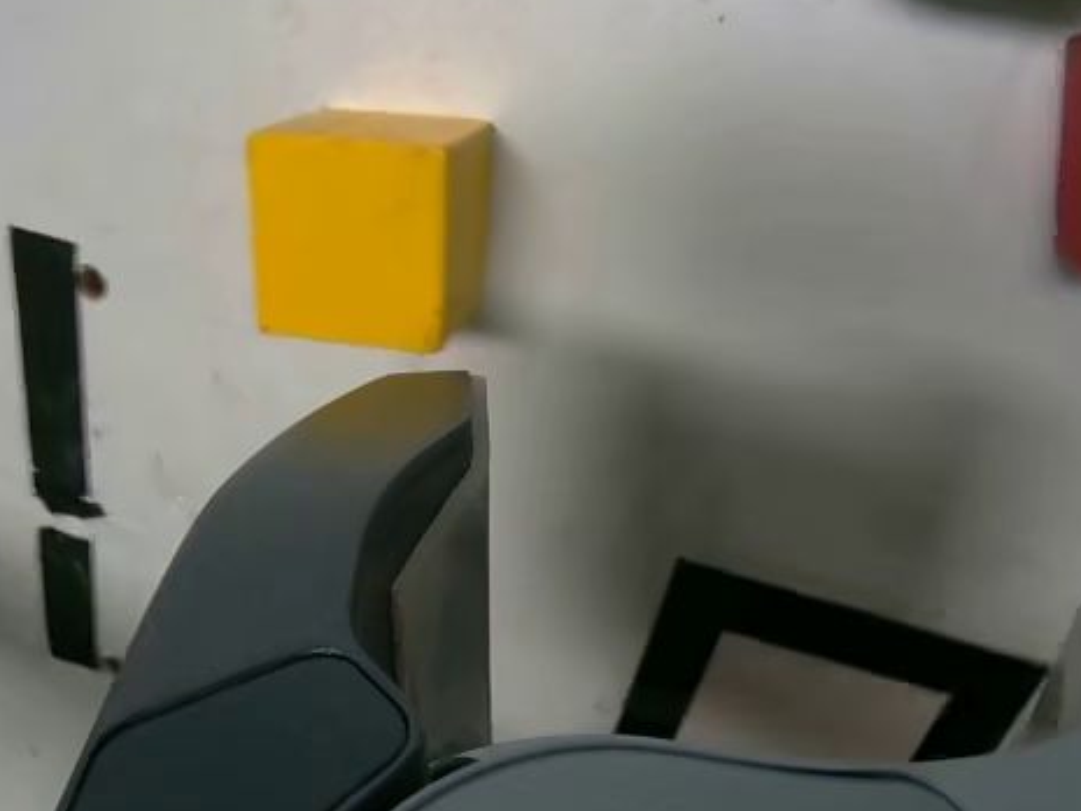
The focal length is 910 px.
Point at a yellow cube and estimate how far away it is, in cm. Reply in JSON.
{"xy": [371, 203], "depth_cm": 16.8}
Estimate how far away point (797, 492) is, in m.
0.220
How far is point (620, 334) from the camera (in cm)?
21.1
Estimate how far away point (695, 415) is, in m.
0.217
